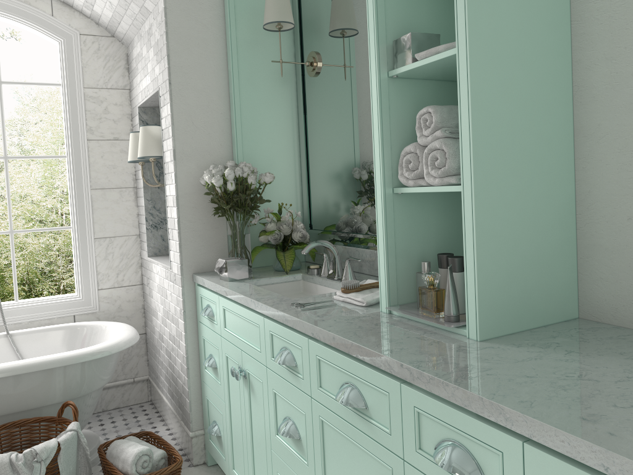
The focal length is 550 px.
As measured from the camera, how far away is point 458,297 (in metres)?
1.84

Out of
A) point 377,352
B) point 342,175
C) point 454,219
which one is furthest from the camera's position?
point 342,175

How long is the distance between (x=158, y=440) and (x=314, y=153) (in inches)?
73.3

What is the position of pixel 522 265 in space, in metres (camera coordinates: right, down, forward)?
(0.63, 0.15, 1.66)

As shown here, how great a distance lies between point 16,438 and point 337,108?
242cm

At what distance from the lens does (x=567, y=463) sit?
3.32 feet

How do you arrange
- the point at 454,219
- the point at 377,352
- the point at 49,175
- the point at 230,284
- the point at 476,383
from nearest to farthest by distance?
1. the point at 476,383
2. the point at 377,352
3. the point at 454,219
4. the point at 230,284
5. the point at 49,175

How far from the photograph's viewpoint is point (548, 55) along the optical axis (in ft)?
5.57

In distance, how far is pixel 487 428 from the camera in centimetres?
118

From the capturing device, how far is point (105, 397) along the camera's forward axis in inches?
163

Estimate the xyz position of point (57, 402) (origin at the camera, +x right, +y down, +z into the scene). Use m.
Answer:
(-1.45, 1.06, 3.07)

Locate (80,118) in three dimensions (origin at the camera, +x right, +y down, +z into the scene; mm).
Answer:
(-1732, -703, 4012)

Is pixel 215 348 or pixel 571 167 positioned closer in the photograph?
pixel 571 167

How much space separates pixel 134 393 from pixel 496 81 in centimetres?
372

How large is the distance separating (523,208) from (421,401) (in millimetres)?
667

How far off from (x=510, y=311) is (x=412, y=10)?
112cm

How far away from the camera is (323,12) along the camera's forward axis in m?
3.10

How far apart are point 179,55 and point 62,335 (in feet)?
6.71

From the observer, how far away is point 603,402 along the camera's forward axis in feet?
3.69

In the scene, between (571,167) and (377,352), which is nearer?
(377,352)

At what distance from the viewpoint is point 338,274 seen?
2754mm

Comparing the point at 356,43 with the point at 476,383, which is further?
the point at 356,43

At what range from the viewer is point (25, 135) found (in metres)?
8.35
